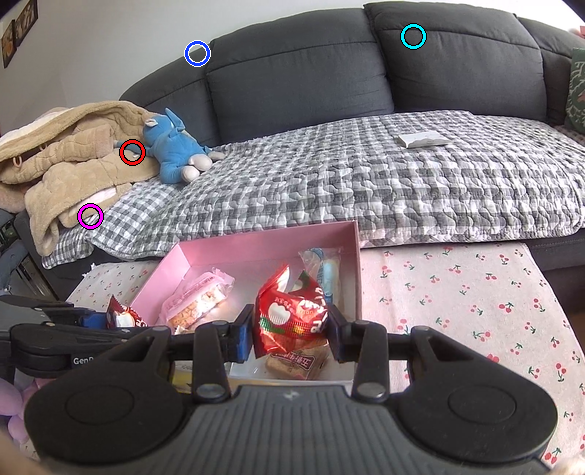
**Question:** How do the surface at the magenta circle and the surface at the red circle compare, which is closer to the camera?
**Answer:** the surface at the magenta circle

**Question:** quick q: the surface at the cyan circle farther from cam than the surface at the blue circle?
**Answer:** no

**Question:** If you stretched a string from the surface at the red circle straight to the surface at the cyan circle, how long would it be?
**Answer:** 98.7 centimeters

